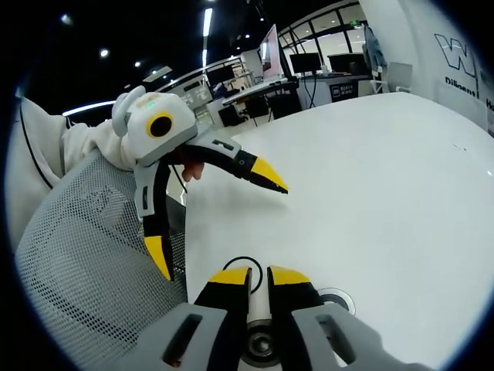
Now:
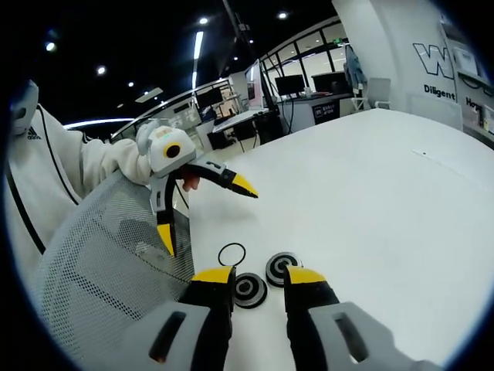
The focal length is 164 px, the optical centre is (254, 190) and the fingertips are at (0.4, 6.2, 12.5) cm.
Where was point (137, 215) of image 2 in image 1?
[121, 210]
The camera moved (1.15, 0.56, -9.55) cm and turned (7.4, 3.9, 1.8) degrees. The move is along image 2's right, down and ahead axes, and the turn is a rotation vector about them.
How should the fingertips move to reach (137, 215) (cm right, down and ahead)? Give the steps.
Same point in image 1: (121, 210)
Lens distortion: too large to triangulate
Estimated depth ~ 23.7 cm
Right of the camera ~ -21.0 cm
Down from the camera ~ 4.5 cm
From the fingertips = (right, down, depth) - fingertips = (-21.0, 4.5, 23.7) - (0.4, 6.2, 12.5) = (-21.4, -1.7, 11.2) cm
Between the fingers? no
